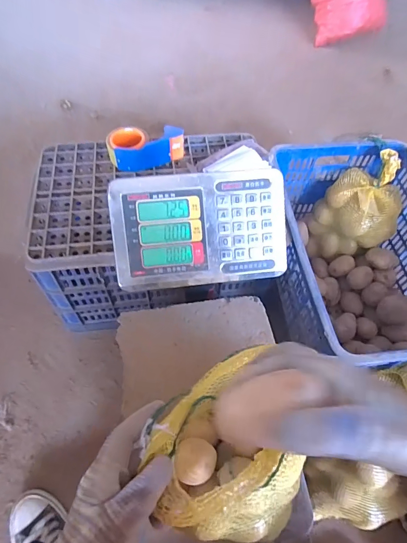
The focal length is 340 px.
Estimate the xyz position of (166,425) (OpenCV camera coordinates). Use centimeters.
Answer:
(-3.2, 13.3, 29.9)

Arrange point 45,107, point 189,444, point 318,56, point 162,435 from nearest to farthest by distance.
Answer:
point 162,435, point 189,444, point 45,107, point 318,56

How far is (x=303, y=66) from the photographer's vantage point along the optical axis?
1.615 metres

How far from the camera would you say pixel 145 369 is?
55.7cm

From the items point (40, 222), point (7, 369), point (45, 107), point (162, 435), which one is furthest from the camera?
point (45, 107)

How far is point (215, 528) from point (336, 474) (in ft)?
1.164

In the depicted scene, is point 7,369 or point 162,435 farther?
point 7,369

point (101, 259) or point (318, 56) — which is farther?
point (318, 56)

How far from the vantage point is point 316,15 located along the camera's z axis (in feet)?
5.488

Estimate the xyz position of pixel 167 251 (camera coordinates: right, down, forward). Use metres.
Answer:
(-0.054, -0.029, 0.509)

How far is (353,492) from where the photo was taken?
61.9 centimetres

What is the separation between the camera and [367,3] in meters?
1.539

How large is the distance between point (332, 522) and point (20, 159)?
1286 mm

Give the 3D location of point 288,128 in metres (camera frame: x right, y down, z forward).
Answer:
(0.327, -0.551, 1.324)

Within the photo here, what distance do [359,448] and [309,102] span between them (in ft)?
4.896

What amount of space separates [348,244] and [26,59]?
1537mm

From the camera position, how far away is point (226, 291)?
2.604 ft

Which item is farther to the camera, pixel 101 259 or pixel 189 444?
pixel 101 259

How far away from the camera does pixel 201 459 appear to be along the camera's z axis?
0.393 metres

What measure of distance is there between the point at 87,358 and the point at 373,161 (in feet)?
2.811

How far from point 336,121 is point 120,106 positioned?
2.783ft

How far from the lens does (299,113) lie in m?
1.374

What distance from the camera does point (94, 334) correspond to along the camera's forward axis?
0.860m
